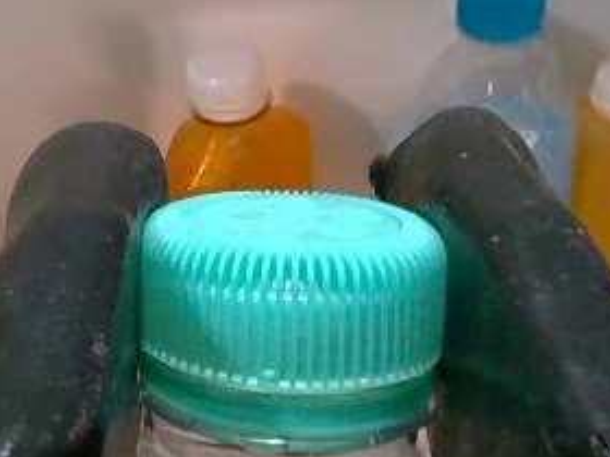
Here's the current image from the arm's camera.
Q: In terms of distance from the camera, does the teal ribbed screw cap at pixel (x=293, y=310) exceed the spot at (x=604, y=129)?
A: No
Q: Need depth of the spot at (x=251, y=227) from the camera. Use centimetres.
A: Its depth is about 8.1 cm.
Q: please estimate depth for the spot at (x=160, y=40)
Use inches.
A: Looks like 13.2 in.
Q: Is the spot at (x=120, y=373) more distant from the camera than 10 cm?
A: No
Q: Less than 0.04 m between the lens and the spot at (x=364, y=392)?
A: No
